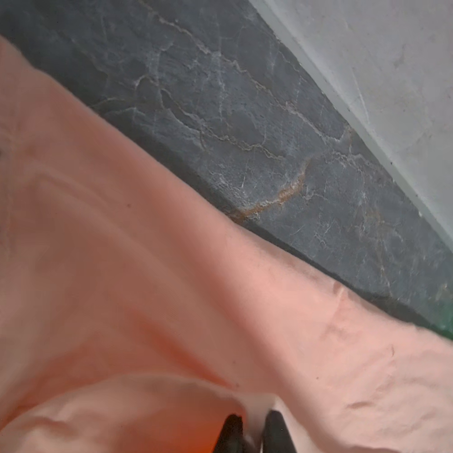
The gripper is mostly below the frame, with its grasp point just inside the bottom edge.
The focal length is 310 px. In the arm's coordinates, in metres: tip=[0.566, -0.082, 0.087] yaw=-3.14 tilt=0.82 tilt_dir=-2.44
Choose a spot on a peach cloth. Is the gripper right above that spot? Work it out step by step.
Peach cloth: pixel (61, 319)
Where the gripper would land: (167, 381)
Gap right in the picture ≈ -0.042 m
Gap up in the picture ≈ 0.031 m
Picture right, in the arm's axes = (cos(yaw), sin(yaw)) = (cos(-3.14), sin(-3.14)) = (-1.000, -0.002)
Picture up, in the arm's axes = (-sin(yaw), cos(yaw)) = (0.002, -1.000)
Move = gap right · picture right + gap up · picture up = -0.042 · (-1.000, -0.002) + 0.031 · (0.002, -1.000) = (0.042, -0.031) m
Target = tip + move = (0.566, -0.082) + (0.042, -0.031) = (0.608, -0.113) m
Distance to move = √(0.042² + (-0.031)²) = 0.052 m
Lined up (within 0.02 m)? 0.052 ≥ 0.02, so no
